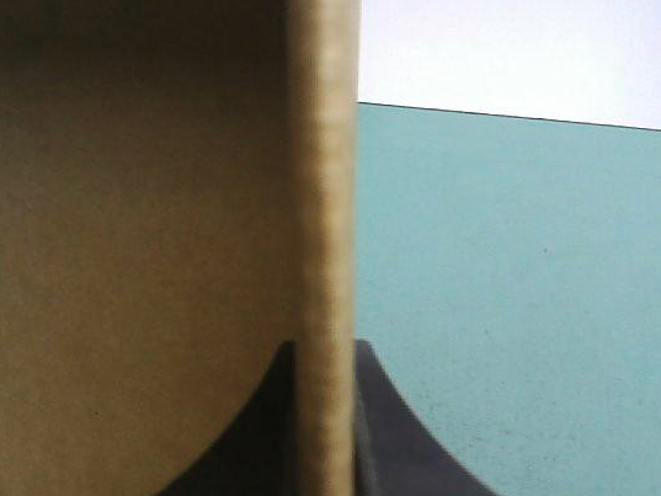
Query: If you measured straight from the point at x=467, y=97 to the point at x=639, y=56 with a ruler, what would you get? Report lengths in cm. Round it.
Result: Somewhere around 15 centimetres.
Query: How far would I have to move to get from the point at x=288, y=481 to the point at x=659, y=467 in a straight line? Report lengths in cm. Round it.
Result: Approximately 40 centimetres.
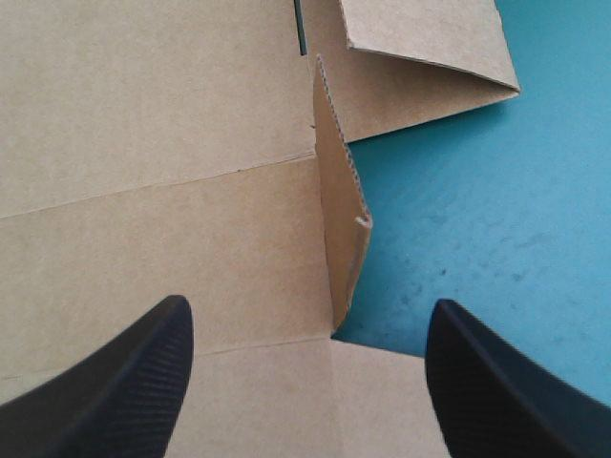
Query: If you measured straight from the point at x=326, y=265 to the point at x=541, y=434 with a ruler, what would you get? Report lengths in cm. Round it.
Result: Somewhere around 17 centimetres.
Query: How far would I have to move to get from the point at x=579, y=43 to the point at x=505, y=157 in a straight line? Report lengths in cm. Round it.
Result: Approximately 7 centimetres.
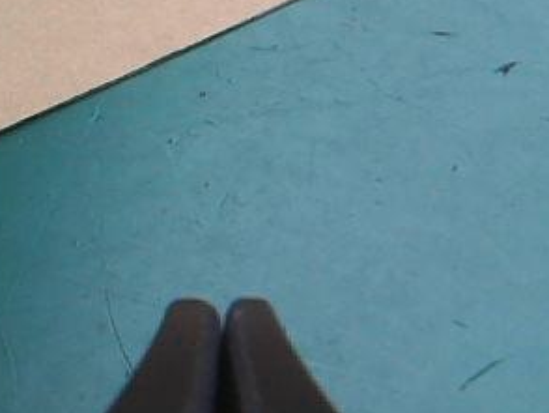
Query: If you measured straight from the point at x=241, y=53 to the point at x=363, y=400 with a ruler, what would you get? Report lengths in cm. Round it.
Result: Somewhere around 9 centimetres.
Query: How far would I have to move to get from the point at x=434, y=43 to the point at x=193, y=356 in a straight line? Report lengths in cm. Round it.
Result: Approximately 16 centimetres.
